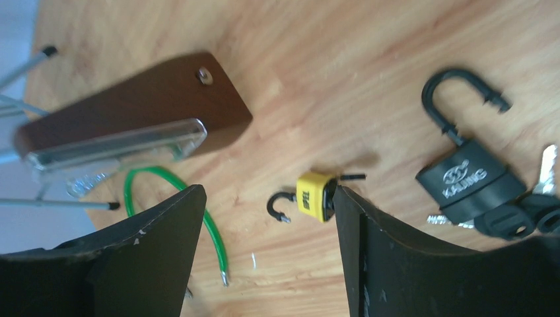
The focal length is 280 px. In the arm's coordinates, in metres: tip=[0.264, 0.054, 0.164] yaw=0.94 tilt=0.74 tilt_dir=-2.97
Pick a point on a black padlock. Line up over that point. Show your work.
Black padlock: at (471, 184)
Going straight down, the gripper lands at: (360, 125)
Offset right in the picture: about 0.094 m
Offset up in the picture: about -0.025 m
Picture right, in the arm's axes = (cos(yaw), sin(yaw)) = (cos(0.94), sin(0.94)) = (0.590, 0.808)
Picture up, in the arm's axes = (-sin(yaw), cos(yaw)) = (-0.808, 0.590)
Move = offset right * picture right + offset up * picture up = 0.094 * (0.590, 0.808) + (-0.025) * (-0.808, 0.590) = (0.076, 0.061) m
Target = tip + move = (0.264, 0.054) + (0.076, 0.061) = (0.340, 0.115) m
Length of the move = sqrt(0.076^2 + 0.061^2) = 0.097 m
Lined up already (within 0.02 m)? 0.097 >= 0.02, so no
